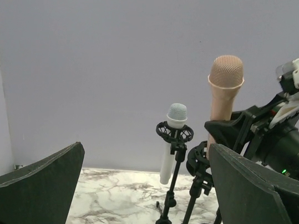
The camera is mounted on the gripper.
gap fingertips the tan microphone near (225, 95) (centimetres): 19
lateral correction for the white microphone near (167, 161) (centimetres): 3 right
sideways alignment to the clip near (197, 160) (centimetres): 9 right
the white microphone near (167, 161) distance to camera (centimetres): 56
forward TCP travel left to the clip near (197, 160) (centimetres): 14
